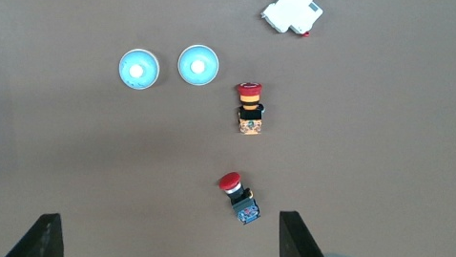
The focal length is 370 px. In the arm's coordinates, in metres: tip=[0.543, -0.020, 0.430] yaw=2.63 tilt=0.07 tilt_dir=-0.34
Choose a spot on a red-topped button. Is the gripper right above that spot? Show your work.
Red-topped button: pixel (232, 179)
Spot straight below the gripper: (204, 87)
Offset right in the image ≈ 0.043 m
Offset up in the image ≈ -0.146 m
Image right, in the arm's axes = (cos(yaw), sin(yaw)) = (cos(2.63), sin(2.63)) = (-0.872, 0.490)
Image up, in the arm's axes = (-sin(yaw), cos(yaw)) = (-0.490, -0.872)
Move = offset right × image right + offset up × image up = 0.043 × (-0.872, 0.490) + (-0.146) × (-0.490, -0.872) = (0.034, 0.148) m
New position = tip + move = (0.543, -0.020) + (0.034, 0.148) = (0.577, 0.128) m
Distance to move = √(0.034² + 0.148²) = 0.152 m
Lined up (within 0.02 m)? 0.152 ≥ 0.02, so no
